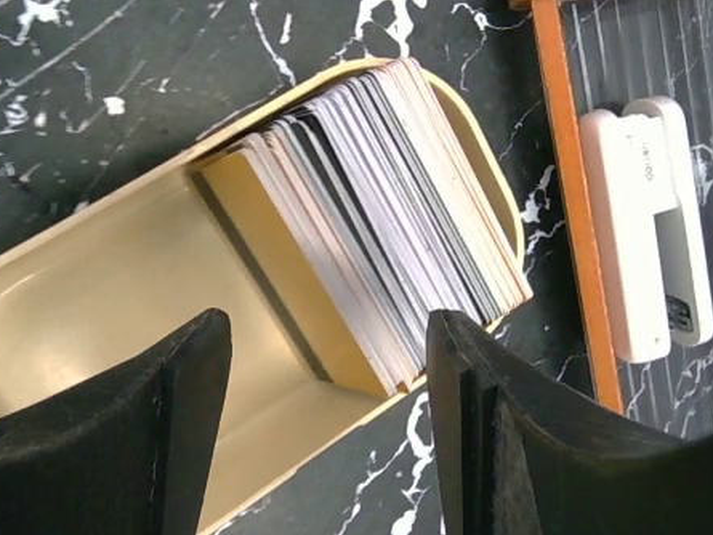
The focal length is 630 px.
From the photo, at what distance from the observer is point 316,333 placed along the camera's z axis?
8.06 inches

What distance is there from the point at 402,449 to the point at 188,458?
163 mm

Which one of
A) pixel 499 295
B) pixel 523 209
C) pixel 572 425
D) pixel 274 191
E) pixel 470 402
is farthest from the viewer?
pixel 523 209

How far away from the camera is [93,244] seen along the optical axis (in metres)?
0.210

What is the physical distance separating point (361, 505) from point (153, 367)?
0.177 metres

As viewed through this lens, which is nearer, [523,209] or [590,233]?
[590,233]

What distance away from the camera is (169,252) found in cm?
21.8

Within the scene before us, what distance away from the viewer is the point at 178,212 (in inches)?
8.54

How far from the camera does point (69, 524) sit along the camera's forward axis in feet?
0.208

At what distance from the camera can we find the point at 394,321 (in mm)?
184

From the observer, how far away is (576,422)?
0.078m

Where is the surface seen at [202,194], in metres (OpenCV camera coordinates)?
(-0.052, -0.025, 0.215)

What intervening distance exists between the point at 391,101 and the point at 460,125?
3.5 centimetres

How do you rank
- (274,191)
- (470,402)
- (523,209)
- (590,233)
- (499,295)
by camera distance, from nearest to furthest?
(470,402)
(274,191)
(499,295)
(590,233)
(523,209)

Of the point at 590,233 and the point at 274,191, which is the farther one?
the point at 590,233

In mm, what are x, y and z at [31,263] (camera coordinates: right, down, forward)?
(-105, -1, 202)

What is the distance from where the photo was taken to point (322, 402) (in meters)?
0.218

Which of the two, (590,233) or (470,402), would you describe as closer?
(470,402)

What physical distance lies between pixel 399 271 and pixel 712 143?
0.193m

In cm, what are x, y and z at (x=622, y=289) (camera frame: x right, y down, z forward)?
(10.5, 0.8, 24.7)

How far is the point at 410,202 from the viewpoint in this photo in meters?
0.179

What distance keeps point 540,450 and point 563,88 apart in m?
0.191
